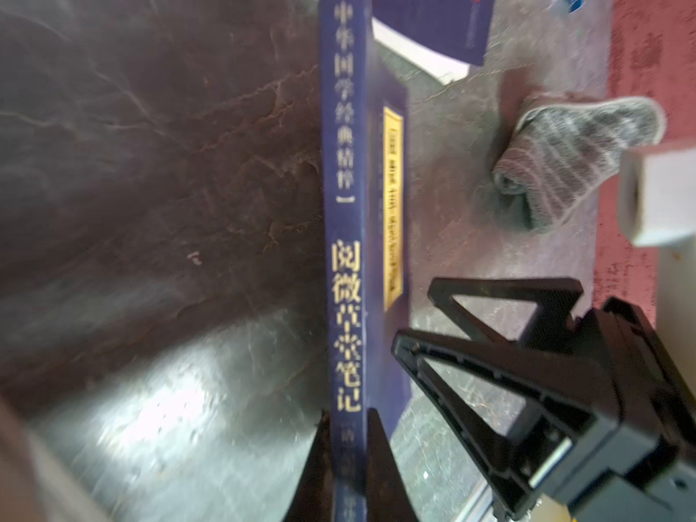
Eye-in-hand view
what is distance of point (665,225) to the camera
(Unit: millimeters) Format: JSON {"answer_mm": 102}
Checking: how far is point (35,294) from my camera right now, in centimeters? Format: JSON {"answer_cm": 8.9}
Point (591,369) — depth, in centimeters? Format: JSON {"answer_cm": 11.2}
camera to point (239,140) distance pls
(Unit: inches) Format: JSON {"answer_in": 4.7}
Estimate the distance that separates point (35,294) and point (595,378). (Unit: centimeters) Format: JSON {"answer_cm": 19.1}
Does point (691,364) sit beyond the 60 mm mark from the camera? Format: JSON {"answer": true}
